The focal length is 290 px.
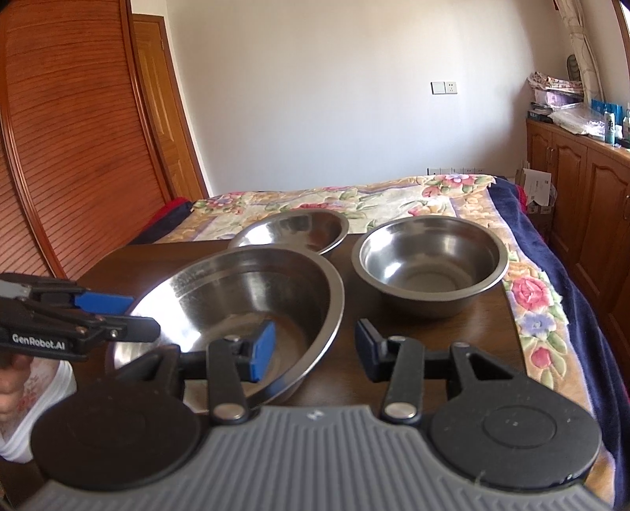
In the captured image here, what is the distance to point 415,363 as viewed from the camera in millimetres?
74

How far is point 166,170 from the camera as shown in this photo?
4.051 feet

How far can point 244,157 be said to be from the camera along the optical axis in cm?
212.5

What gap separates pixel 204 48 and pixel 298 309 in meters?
2.39

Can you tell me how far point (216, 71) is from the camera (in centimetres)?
177.9

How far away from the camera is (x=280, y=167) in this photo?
2106 mm

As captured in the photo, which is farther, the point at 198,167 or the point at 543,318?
the point at 198,167

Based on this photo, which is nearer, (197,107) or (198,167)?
(197,107)

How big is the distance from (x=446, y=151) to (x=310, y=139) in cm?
94.2

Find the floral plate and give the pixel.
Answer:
(28,397)

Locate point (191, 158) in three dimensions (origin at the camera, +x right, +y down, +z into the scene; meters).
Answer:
(-1.033, -0.826, 2.118)

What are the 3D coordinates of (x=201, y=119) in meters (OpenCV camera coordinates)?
(-0.947, -1.133, 2.025)

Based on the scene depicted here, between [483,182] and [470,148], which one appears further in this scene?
[470,148]

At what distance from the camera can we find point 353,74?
1.61 metres

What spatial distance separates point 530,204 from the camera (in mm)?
1360

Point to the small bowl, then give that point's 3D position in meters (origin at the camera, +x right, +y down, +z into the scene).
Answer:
[429,263], at (0.106, 0.004, 0.263)

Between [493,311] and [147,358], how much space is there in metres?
0.23

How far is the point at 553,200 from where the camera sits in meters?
1.24

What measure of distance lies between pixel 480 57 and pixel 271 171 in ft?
5.70
